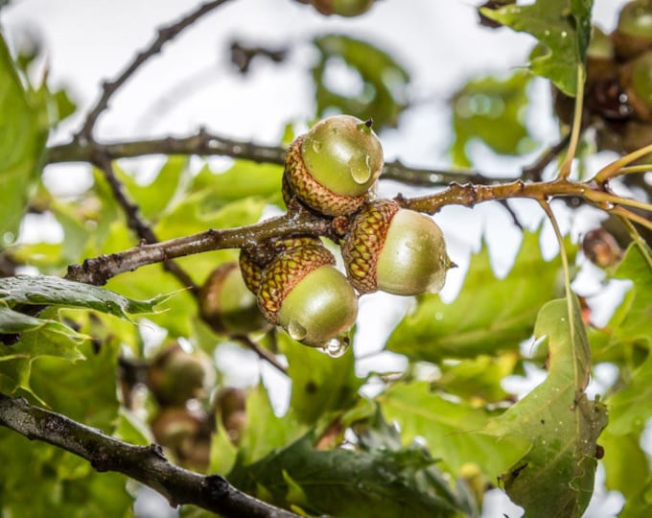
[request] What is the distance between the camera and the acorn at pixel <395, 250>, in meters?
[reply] 0.259 meters.
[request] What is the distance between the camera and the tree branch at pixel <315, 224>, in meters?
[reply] 0.274 meters.
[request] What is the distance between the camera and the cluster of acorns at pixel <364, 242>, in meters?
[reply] 0.262 meters.
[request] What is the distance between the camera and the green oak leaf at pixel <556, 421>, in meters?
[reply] 0.272 meters.
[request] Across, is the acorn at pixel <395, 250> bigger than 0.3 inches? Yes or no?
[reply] Yes.
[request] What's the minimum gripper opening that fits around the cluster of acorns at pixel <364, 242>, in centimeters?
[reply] 4.5 centimeters.
